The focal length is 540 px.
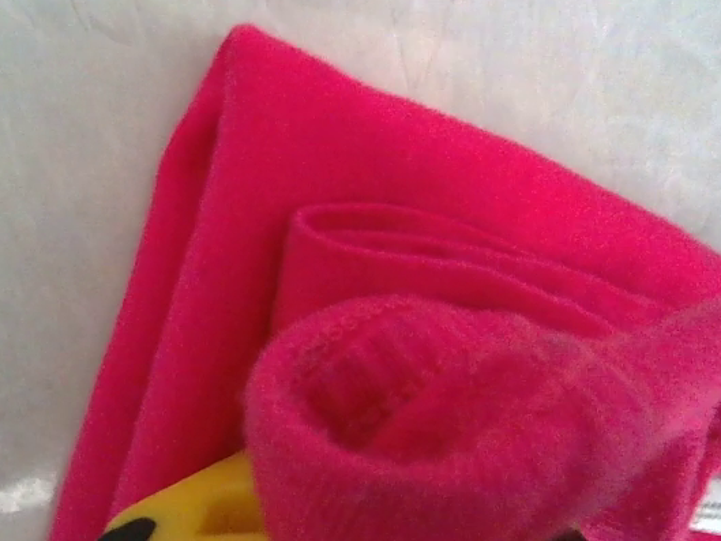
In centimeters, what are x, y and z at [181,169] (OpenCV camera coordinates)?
(-2.7, -1.5, 7.9)

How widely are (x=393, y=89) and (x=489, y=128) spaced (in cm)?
2.2

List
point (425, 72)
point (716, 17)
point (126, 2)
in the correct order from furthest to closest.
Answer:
point (716, 17) > point (425, 72) > point (126, 2)

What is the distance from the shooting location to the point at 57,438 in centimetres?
8.4

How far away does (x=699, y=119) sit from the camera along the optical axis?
0.13 meters

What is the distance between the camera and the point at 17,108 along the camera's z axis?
0.07m

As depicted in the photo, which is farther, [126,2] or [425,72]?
[425,72]

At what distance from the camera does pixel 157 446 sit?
0.266 feet

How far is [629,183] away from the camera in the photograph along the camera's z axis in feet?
0.41

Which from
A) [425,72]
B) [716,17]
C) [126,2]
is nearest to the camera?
[126,2]

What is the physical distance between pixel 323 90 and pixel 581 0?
5.6cm

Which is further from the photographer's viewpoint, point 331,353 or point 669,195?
point 669,195

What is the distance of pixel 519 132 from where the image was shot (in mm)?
106

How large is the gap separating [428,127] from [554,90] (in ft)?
0.10

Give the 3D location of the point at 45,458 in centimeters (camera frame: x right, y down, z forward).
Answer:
(-5.1, 3.0, 8.4)

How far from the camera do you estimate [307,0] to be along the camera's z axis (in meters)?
0.08

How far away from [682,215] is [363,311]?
98mm

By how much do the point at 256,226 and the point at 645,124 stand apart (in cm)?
9.1

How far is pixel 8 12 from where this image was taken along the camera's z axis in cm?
6.4

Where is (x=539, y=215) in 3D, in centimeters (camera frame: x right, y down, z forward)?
(3.5, -1.1, 10.7)

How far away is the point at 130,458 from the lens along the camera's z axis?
0.272 ft
